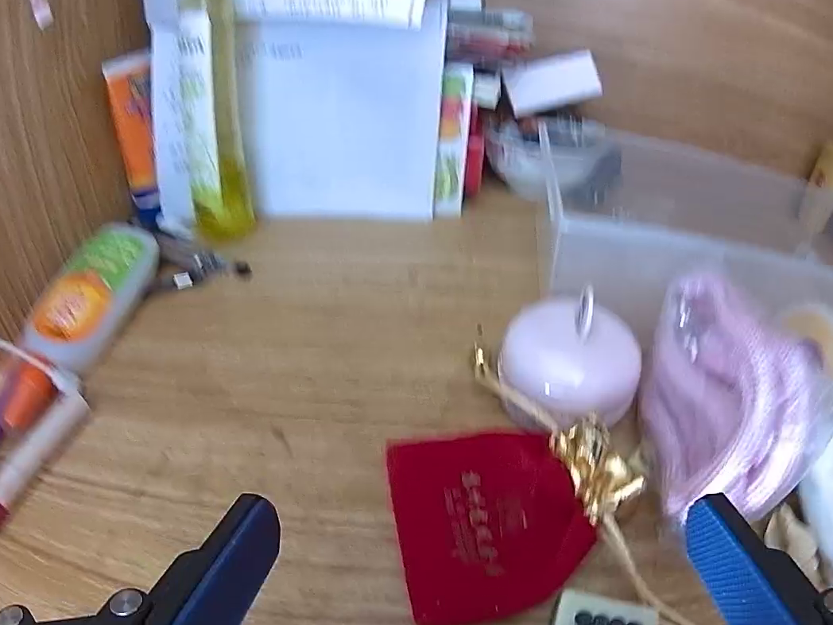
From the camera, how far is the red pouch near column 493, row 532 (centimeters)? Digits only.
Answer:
16.3
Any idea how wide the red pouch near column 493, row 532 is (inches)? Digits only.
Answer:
2.6
